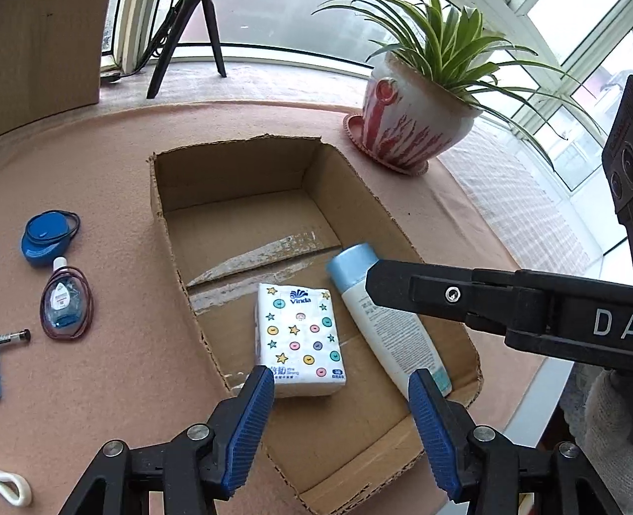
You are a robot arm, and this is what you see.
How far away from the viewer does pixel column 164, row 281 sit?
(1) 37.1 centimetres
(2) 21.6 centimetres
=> 2
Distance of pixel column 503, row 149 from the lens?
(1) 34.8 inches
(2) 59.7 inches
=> 1
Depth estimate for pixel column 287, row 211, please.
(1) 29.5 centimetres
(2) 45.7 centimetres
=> 1
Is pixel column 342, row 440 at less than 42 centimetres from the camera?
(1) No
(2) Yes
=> 2
